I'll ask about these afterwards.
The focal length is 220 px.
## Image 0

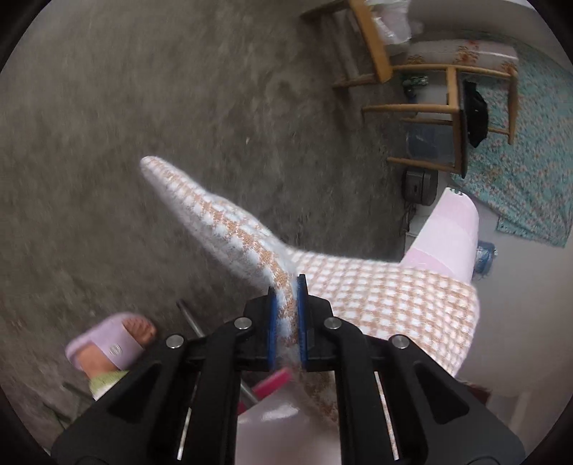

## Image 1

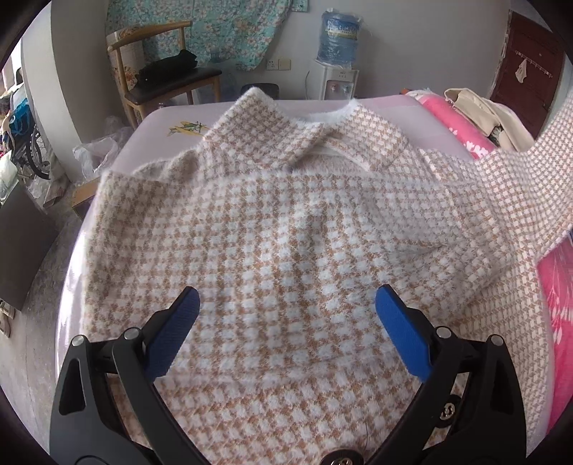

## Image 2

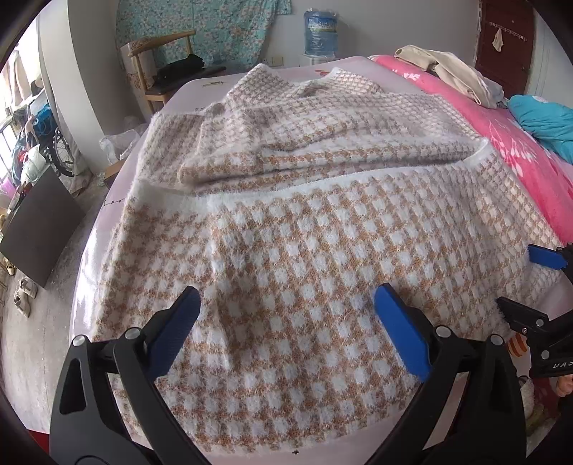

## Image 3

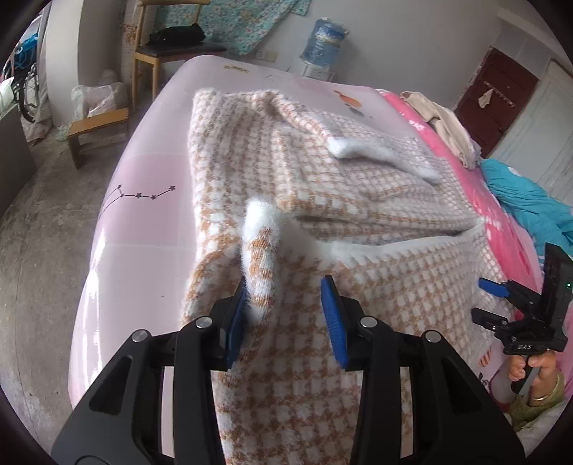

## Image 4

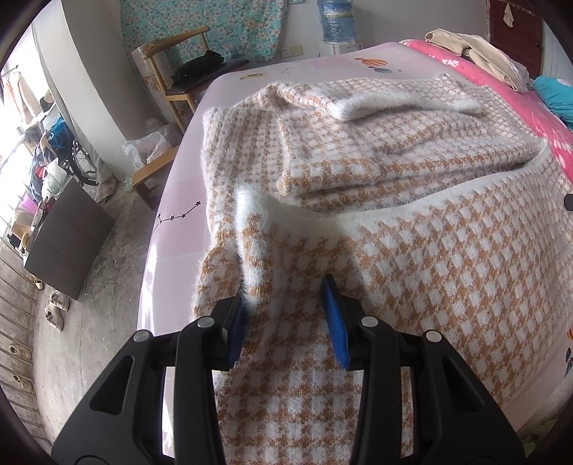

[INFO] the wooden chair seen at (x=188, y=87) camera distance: 794 millimeters.
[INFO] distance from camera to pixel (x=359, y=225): 121 millimeters.
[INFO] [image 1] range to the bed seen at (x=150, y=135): 268 millimeters.
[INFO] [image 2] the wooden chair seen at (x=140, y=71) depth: 778 millimeters.
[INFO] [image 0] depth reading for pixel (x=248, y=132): 465 millimeters.
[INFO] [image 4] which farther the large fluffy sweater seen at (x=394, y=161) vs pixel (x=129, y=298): Pixel (x=129, y=298).
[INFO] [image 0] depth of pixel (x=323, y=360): 62 millimeters.
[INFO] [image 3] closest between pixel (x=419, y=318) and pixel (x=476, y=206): Pixel (x=419, y=318).
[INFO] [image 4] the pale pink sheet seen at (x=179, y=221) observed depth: 190 millimeters.
